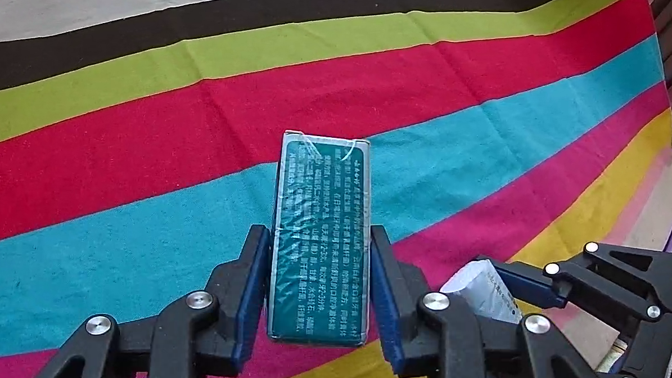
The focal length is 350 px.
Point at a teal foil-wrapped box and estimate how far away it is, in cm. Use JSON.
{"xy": [322, 207], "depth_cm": 10.8}
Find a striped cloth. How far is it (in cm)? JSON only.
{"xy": [107, 17], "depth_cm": 21.9}
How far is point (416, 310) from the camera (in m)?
0.074
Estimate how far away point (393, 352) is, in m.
0.068
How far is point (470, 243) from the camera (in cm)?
18.3
